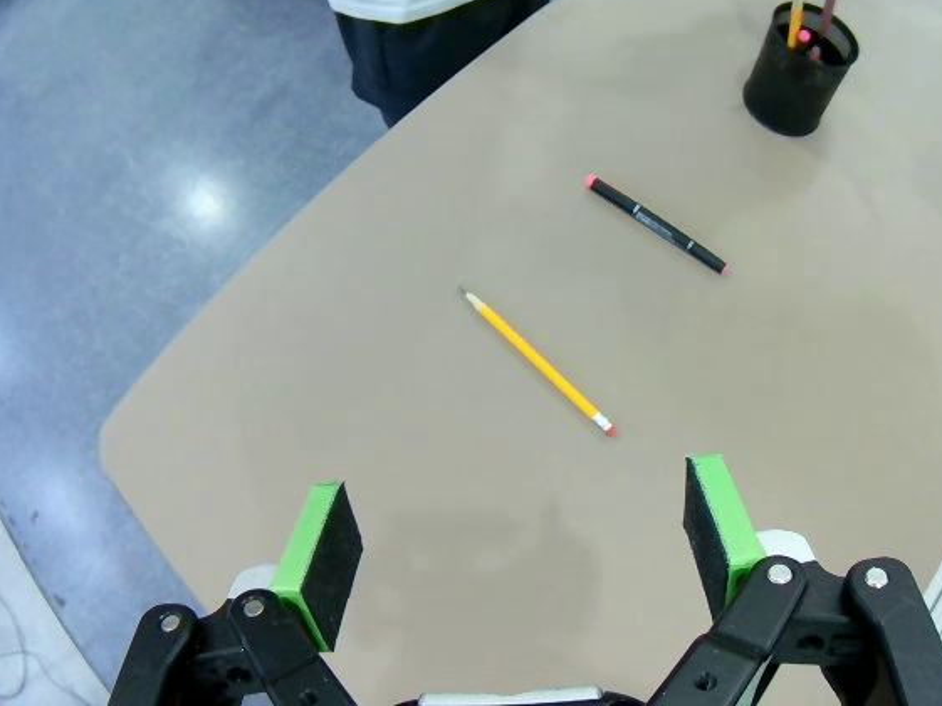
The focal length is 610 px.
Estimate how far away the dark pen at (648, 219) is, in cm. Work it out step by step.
Real size: about 13.8 cm
Edges: (587, 178), (728, 272)
Apparent size = sqrt((728 - 587)^2 + (272 - 178)^2) = 169 px
Depth = focal length * real size / apparent size = 610 * 13.8 / 169 = 49.8 cm
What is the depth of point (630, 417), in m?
0.43
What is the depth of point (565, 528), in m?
0.41
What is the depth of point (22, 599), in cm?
122.2
